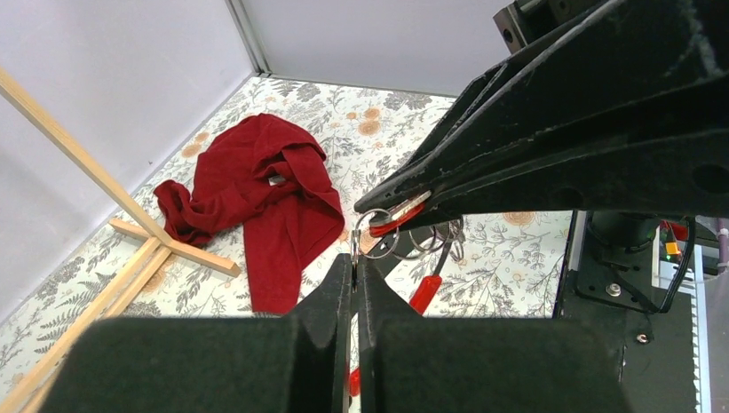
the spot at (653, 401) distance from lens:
34.7 cm
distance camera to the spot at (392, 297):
9.8 cm
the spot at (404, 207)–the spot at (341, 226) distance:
41.4 cm
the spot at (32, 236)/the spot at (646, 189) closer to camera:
the spot at (646, 189)
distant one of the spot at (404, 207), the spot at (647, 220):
the spot at (647, 220)
